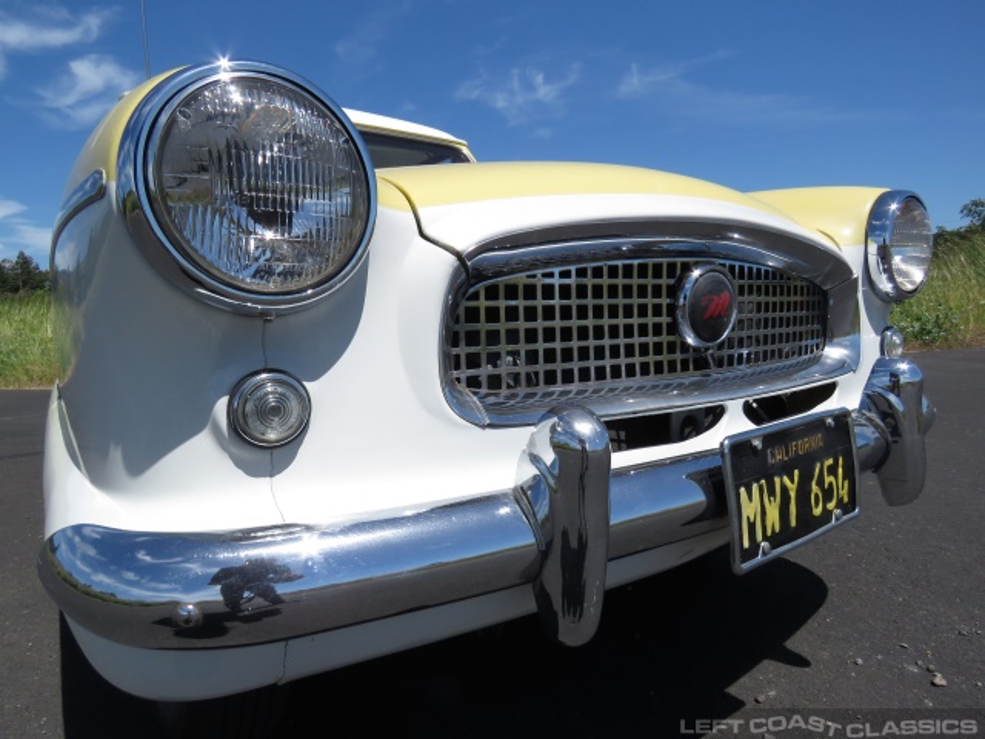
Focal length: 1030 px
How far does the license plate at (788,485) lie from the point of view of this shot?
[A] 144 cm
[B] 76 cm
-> A
